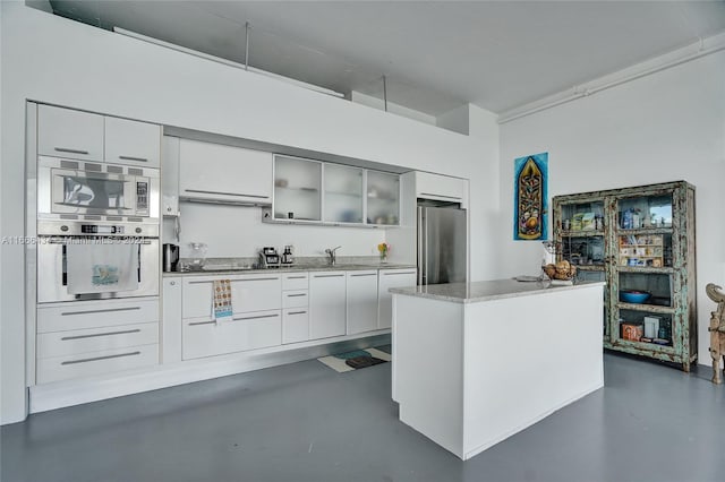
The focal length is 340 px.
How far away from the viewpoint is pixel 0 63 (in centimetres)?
228

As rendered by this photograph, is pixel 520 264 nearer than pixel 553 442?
No

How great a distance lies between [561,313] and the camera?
2.47 meters

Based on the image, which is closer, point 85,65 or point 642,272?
point 85,65

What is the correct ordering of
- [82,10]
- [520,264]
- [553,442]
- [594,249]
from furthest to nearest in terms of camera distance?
[520,264] → [594,249] → [82,10] → [553,442]

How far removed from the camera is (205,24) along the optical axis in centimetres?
317

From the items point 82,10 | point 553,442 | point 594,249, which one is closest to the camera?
point 553,442

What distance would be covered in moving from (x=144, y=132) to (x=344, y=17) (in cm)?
196

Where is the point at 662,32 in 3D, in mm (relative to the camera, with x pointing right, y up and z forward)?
(2827, 1972, 3248)

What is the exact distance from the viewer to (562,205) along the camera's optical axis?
418 centimetres

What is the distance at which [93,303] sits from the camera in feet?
8.29

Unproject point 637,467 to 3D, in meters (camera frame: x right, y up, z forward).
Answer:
(1.44, -1.19, 1.81)

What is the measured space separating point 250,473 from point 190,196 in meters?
2.32

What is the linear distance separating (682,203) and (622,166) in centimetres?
90

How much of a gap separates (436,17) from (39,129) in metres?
3.21

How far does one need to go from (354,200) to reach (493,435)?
9.46 feet

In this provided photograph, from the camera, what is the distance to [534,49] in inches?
140

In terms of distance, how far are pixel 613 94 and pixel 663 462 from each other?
3860 mm

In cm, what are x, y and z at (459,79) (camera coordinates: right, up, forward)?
(119, 198, 422)

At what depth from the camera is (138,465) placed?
185 centimetres

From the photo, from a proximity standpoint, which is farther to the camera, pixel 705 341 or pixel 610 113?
pixel 610 113

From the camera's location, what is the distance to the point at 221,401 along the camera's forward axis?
8.64ft

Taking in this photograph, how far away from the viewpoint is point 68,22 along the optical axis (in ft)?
8.09
